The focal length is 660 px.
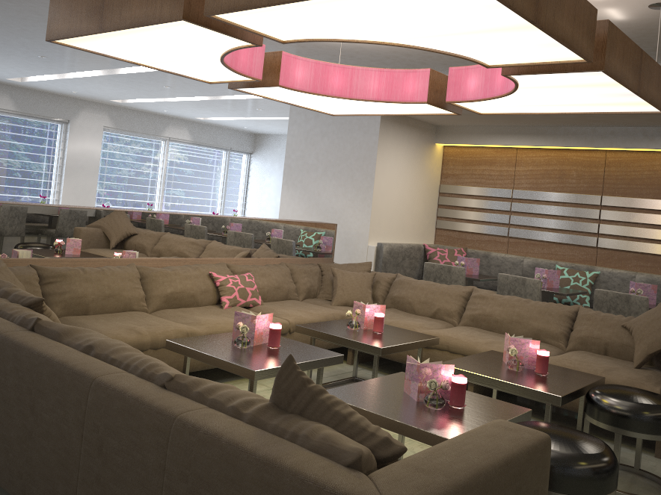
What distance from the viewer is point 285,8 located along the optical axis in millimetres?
2386

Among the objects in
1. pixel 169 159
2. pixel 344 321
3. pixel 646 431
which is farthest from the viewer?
pixel 169 159

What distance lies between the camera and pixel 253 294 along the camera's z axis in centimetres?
481

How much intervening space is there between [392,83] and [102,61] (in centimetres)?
420

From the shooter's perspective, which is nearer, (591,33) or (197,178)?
(591,33)

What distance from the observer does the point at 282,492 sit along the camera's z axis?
147 cm

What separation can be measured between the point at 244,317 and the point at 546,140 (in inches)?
168

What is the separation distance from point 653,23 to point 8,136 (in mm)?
9371

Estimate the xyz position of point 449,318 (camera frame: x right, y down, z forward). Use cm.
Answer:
(89, 53, 504)

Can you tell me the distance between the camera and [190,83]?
26.4 ft

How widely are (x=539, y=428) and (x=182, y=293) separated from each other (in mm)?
2569

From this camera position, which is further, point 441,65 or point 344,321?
point 441,65

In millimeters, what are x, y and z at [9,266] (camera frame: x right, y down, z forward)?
(-1878, 114, 3846)

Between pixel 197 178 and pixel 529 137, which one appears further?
pixel 197 178

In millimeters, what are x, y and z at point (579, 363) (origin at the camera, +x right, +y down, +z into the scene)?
(1481, 683, 4055)

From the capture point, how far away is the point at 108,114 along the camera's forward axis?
37.0 feet

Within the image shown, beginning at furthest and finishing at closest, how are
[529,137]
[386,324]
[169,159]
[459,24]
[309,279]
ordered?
[169,159]
[529,137]
[309,279]
[386,324]
[459,24]

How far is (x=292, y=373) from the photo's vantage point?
5.80 ft

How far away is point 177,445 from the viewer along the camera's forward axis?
1.69 meters

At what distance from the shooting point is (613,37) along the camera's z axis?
290 cm

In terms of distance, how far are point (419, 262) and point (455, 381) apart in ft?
14.1

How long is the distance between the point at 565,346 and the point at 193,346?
2529 millimetres

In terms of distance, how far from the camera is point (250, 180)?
46.4 feet
